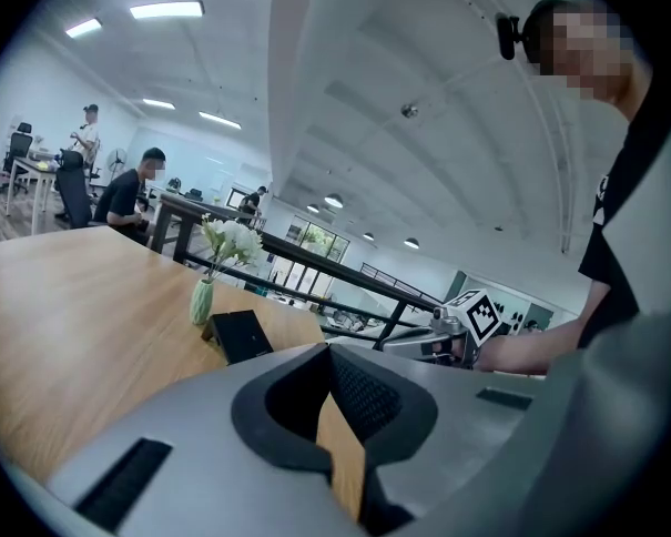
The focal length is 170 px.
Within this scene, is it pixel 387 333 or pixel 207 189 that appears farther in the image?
pixel 207 189

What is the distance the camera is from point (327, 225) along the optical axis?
20.910 ft

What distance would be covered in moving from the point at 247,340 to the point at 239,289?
41.5 cm

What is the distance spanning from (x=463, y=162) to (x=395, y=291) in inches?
135.98

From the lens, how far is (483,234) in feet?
14.18

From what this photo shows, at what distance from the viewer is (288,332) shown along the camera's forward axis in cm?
57.5

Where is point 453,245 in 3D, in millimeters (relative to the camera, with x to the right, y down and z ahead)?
(4137, -775, 5223)

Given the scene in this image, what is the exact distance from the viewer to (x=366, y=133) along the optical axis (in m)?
2.94

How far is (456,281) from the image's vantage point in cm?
541.0

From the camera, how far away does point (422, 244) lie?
583.4 cm

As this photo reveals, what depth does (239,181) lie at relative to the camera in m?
4.15

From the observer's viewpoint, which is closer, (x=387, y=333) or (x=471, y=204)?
(x=387, y=333)

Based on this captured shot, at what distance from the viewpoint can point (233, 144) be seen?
3.70 m

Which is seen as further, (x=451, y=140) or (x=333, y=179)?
(x=333, y=179)

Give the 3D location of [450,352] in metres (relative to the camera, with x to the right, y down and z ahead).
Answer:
(0.174, 0.127, 0.212)

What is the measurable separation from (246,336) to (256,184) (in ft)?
17.44

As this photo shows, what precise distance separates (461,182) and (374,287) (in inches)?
157.09

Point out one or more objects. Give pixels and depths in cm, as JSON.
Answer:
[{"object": "telephone", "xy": [241, 335], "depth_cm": 33.6}]
